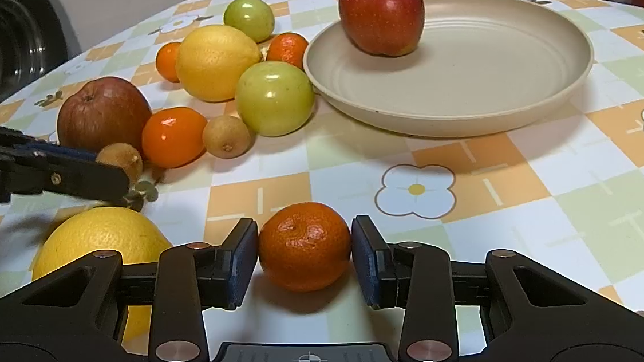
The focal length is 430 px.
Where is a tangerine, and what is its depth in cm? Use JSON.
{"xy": [303, 246], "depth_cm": 13.6}
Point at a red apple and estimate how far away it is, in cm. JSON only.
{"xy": [382, 11], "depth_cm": 28.2}
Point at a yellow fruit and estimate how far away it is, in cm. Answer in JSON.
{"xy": [214, 55], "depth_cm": 29.0}
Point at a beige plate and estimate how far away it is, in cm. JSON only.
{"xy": [490, 65], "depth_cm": 27.3}
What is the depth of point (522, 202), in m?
0.175
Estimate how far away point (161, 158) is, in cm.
24.5
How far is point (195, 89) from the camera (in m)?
0.301
